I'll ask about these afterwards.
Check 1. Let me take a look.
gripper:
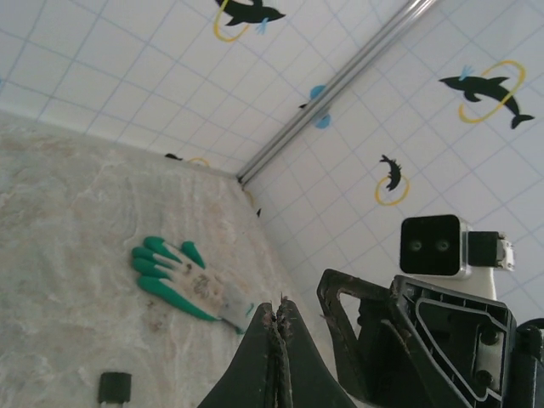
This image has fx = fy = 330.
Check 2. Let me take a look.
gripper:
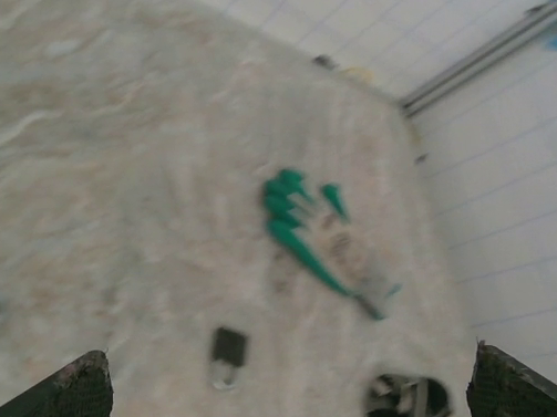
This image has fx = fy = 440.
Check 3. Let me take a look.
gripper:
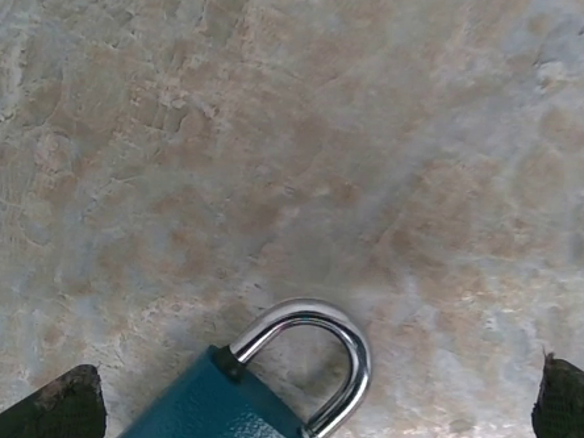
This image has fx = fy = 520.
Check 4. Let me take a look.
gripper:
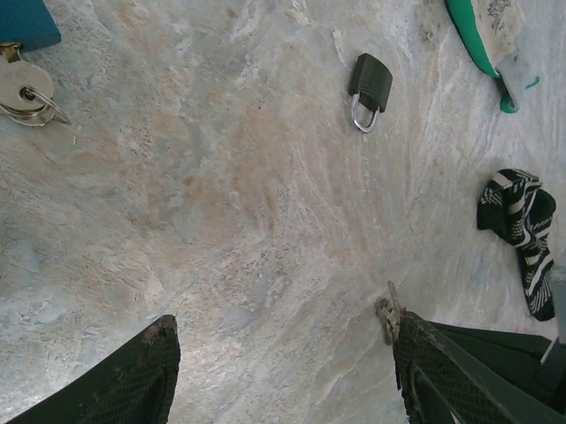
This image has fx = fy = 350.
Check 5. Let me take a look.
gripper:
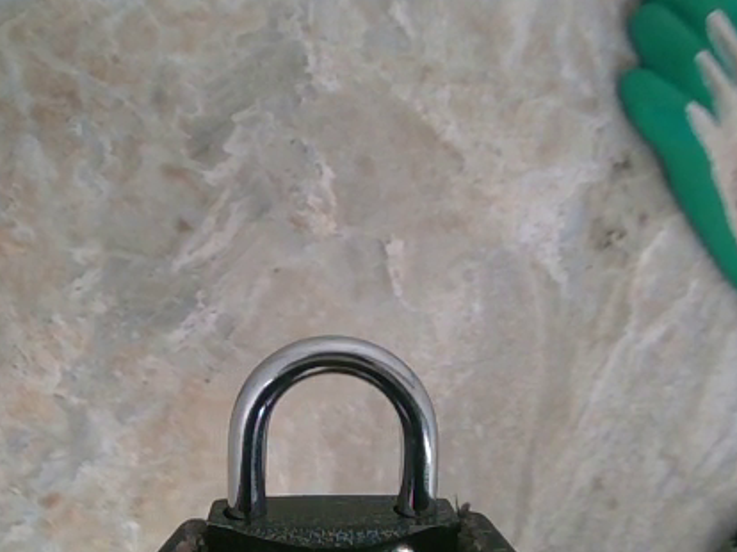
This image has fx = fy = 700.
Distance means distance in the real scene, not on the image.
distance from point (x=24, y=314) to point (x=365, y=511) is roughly 0.147 m
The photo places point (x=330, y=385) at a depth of 0.246 m.
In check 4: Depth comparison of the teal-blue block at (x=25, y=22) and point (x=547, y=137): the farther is point (x=547, y=137).
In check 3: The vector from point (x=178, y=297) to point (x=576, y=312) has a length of 0.098 m.
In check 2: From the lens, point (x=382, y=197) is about 0.664 m away.
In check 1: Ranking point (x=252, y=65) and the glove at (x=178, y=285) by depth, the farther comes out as point (x=252, y=65).
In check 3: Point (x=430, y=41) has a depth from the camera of 0.114 m.
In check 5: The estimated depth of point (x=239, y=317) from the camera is 0.231 m.
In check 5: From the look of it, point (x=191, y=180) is 0.226 m from the camera.
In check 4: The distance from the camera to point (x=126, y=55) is 0.155 m.
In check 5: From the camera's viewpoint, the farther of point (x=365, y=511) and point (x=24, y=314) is point (x=24, y=314).
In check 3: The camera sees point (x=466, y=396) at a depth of 0.128 m.
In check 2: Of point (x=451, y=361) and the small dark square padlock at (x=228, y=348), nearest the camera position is the small dark square padlock at (x=228, y=348).
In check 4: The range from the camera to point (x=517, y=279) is 0.409 m.
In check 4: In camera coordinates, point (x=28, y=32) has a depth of 0.123 m.
